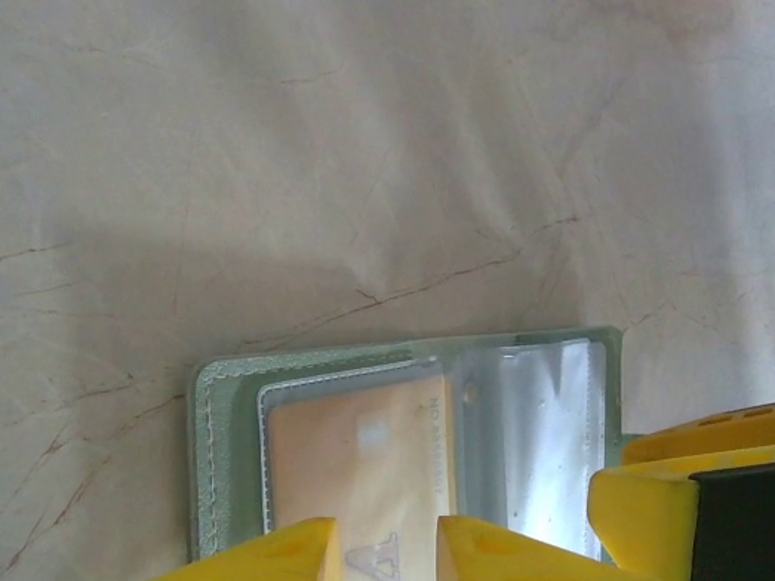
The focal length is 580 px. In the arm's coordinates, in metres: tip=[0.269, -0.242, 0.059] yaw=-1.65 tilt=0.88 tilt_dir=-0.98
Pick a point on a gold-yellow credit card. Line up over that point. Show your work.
Gold-yellow credit card: at (360, 445)
Where the gripper would land: (258, 503)
Error right in the image ≈ 0.024 m
Error up in the image ≈ 0.010 m
Image right, in the arm's axes = (cos(yaw), sin(yaw)) = (cos(-1.65), sin(-1.65)) = (-0.079, -0.997)
Image up, in the arm's axes = (-sin(yaw), cos(yaw)) = (0.997, -0.079)
Move = error right * image right + error up * image up = 0.024 * (-0.079, -0.997) + 0.010 * (0.997, -0.079) = (0.008, -0.025) m
Goal = tip + move = (0.269, -0.242) + (0.008, -0.025) = (0.277, -0.267) m
Length of the move = sqrt(0.008^2 + (-0.025)^2) = 0.026 m
Lined up to begin with (within 0.02 m)? 0.026 >= 0.02, so no
